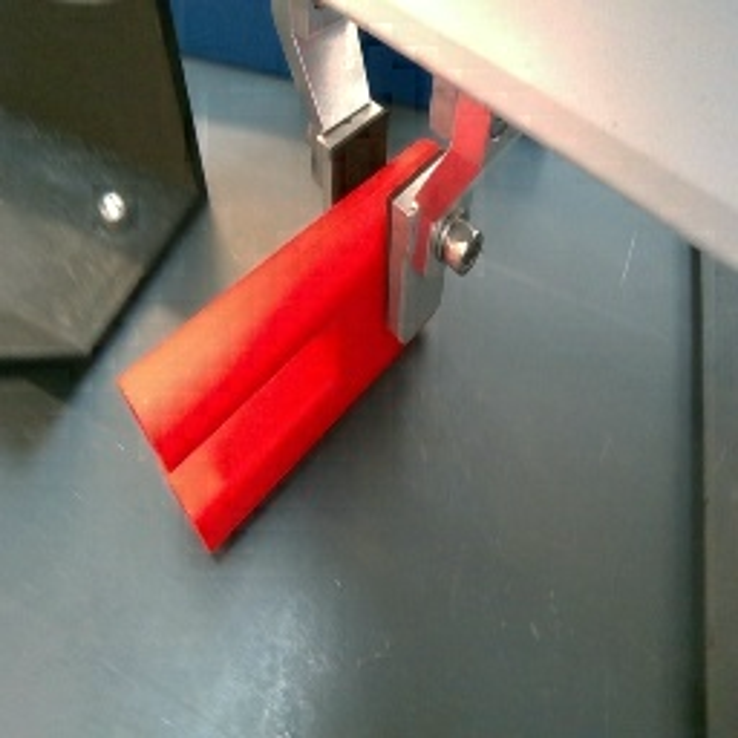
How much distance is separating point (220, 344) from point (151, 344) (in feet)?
0.209

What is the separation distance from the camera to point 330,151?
5.50 inches

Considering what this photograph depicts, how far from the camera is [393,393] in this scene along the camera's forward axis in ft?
0.537

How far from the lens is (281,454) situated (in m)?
0.143

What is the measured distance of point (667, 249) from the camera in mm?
205

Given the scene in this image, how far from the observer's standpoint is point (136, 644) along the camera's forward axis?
12.4cm

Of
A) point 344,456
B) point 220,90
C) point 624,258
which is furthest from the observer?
point 220,90

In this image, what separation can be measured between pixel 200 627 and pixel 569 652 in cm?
10.6

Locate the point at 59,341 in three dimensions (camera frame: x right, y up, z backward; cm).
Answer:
(-10.5, 0.7, -15.6)

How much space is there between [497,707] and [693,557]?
0.077 m

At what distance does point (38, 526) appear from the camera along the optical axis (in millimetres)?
136

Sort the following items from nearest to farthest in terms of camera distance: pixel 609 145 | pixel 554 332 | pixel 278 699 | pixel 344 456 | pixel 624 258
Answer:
pixel 609 145 < pixel 278 699 < pixel 344 456 < pixel 554 332 < pixel 624 258

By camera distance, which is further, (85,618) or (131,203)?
(131,203)

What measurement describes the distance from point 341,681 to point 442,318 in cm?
10.5

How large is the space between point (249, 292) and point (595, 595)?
12.4cm

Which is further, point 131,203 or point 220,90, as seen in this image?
point 220,90

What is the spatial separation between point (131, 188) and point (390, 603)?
6.45 inches

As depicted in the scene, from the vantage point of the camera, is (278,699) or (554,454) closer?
(278,699)

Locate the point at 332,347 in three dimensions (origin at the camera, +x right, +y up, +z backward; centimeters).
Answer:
(-0.9, 0.5, -14.6)

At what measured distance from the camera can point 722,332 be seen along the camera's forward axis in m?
0.169

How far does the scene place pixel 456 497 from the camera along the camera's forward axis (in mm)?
148

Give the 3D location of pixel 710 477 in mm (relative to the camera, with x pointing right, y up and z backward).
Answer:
(115, -27, -147)

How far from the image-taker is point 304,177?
21.2cm
